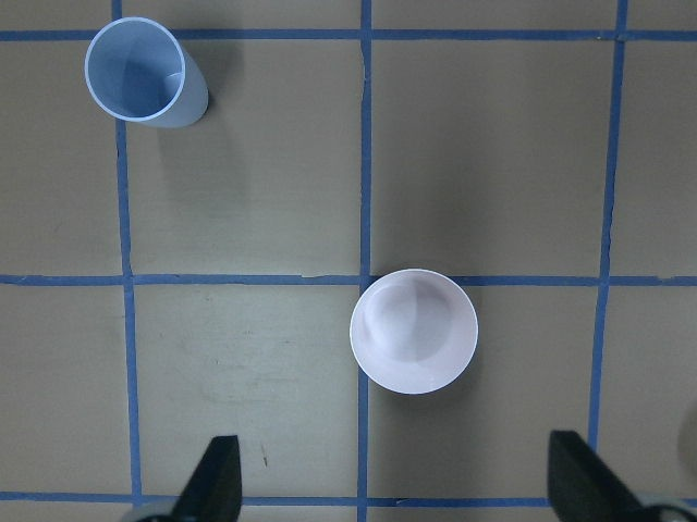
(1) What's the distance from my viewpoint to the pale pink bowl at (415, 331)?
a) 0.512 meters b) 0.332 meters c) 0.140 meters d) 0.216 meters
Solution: a
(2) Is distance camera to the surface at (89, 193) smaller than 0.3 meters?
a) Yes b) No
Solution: b
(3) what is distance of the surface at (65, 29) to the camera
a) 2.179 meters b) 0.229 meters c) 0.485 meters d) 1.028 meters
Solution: c
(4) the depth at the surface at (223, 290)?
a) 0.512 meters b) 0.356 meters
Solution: a
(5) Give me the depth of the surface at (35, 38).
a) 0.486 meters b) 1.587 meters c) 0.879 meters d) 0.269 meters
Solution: a
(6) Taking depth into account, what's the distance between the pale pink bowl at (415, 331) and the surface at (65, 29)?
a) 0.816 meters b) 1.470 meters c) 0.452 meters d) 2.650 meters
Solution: c
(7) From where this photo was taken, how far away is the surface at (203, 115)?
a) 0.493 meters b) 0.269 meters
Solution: a
